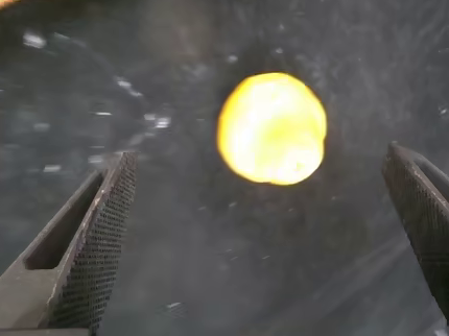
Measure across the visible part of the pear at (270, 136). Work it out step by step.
Real span ≈ 7.1 cm
Edge pixels: (266, 182), (277, 72)
Span in pixels = √((277 − 266)² + (182 − 72)²) = 111 px
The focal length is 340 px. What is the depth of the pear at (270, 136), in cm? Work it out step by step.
Depth = focal length × real span / span in pixels = 340 × 7.1 / 111 = 21.7 cm
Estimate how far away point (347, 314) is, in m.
0.334
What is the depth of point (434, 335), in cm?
38.6
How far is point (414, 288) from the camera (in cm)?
35.4
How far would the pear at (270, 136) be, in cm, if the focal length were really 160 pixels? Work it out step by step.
Depth = focal length × real span / span in pixels = 160 × 7.1 / 111 = 10.2 cm
